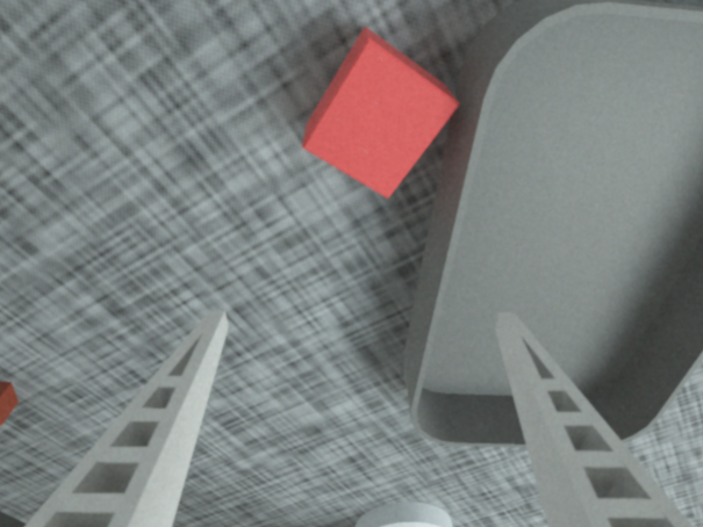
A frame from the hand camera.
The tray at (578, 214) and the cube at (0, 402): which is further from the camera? The cube.
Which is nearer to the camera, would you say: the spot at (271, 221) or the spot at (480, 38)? The spot at (480, 38).
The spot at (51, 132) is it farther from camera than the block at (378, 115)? Yes.
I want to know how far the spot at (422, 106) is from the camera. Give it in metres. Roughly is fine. 0.17 meters.
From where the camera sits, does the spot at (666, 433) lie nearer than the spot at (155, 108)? No.
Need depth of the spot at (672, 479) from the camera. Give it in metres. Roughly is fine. 0.39 meters.
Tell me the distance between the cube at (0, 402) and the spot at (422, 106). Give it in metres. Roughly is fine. 0.32 meters.
